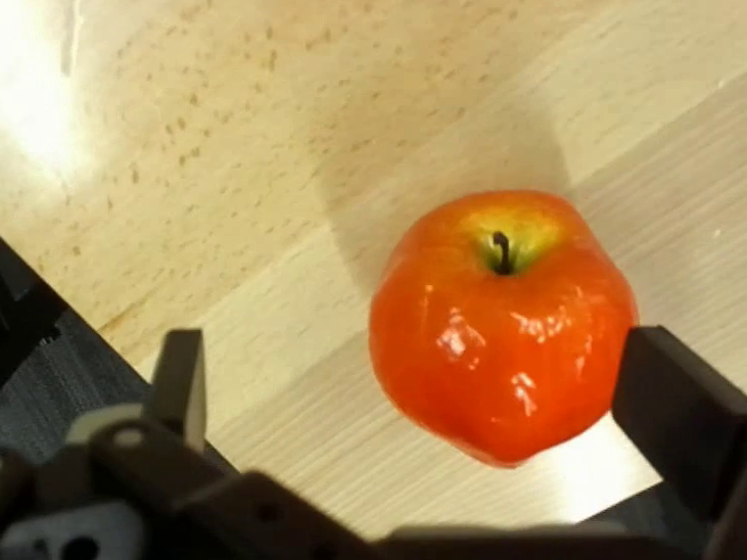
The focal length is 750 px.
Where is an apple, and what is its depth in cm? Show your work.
Location: (505, 312)
Edge pixels: (421, 218), (575, 434)
Size in the image = √((575 − 421)² + (434 − 218)²) = 265 px
Physical size ≈ 7.5 cm
Depth = focal length × physical size ÷ size in the image = 750 × 7.5 ÷ 265 = 21.2 cm
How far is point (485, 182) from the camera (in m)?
0.25
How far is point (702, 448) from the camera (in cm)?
13.1
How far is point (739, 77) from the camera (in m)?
0.23
